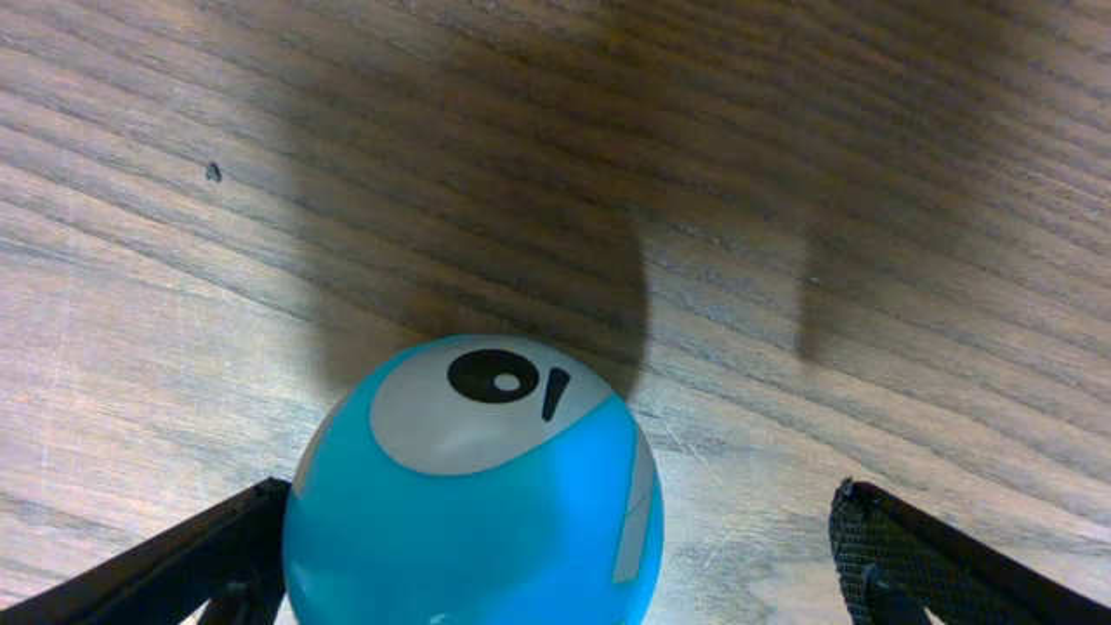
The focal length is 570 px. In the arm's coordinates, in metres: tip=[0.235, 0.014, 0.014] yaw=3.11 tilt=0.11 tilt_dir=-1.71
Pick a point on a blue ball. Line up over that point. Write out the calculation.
Blue ball: pixel (476, 506)
Spot straight below the gripper: (553, 424)
Gap right in the image: about -0.010 m
Gap up in the image: about 0.019 m (measured parallel to the ground, though from here the point appears below the landing spot)
Image right, in the arm's axes = (cos(yaw), sin(yaw)) = (cos(3.11), sin(3.11)) = (-1.000, 0.032)
Image up, in the arm's axes = (-sin(yaw), cos(yaw)) = (-0.032, -1.000)
Move = gap right * image right + gap up * image up = -0.010 * (-1.000, 0.032) + 0.019 * (-0.032, -1.000) = (0.009, -0.019) m
Goal = tip + move = (0.235, 0.014) + (0.009, -0.019) = (0.244, -0.005) m
Length of the move = sqrt(0.009^2 + (-0.019)^2) = 0.021 m
Lined up to begin with (within 0.02 m)? 0.021 >= 0.02, so no
